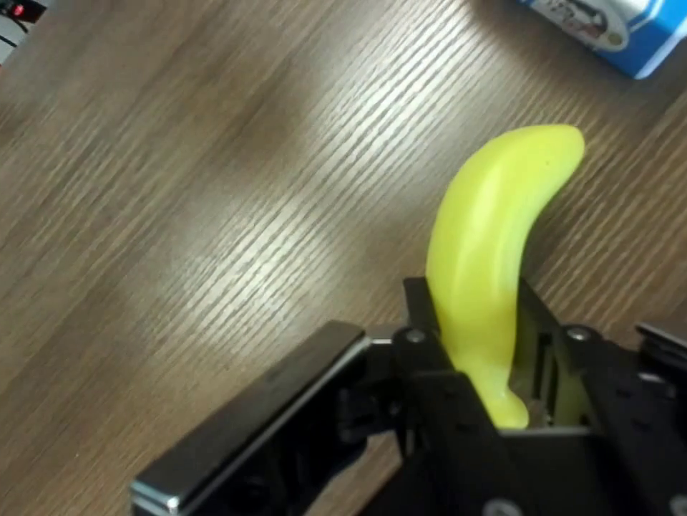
Distance of the spot at (255, 336) from the lens? (in cm)
22.0 centimeters, roughly.

Which is further into the scene, the banana at (483, 221) or the spot at (650, 113)?
Farther: the spot at (650, 113)

Which is nearer to the camera, would you say: the spot at (602, 243) or the spot at (91, 275)?
The spot at (602, 243) is nearer.

Looking at this photo, what's the depth of the spot at (588, 132)? (in cm)
19.8 centimeters from the camera.

How far does the spot at (364, 394) lie from the point of view of this shot? (in cm)
The depth is 11.8 centimeters.

What's the range from the camera to the spot at (487, 104)? (in cm)
20.7 centimeters from the camera.

How far does the banana at (483, 221) sit from the spot at (255, 336)? (in cm)
I get 11.1 centimeters.

